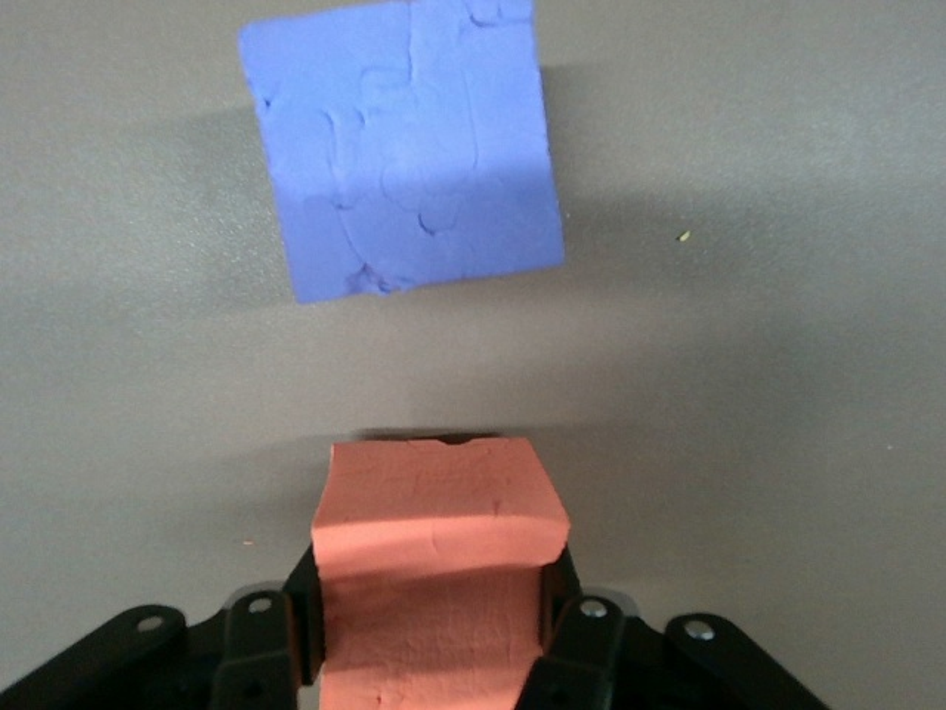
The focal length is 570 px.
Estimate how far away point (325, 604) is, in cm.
13.2
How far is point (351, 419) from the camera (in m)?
0.20
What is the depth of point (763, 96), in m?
0.18
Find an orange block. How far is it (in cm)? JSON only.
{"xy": [435, 536], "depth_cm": 13.8}
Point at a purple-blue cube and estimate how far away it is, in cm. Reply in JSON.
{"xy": [402, 111], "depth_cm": 12.1}
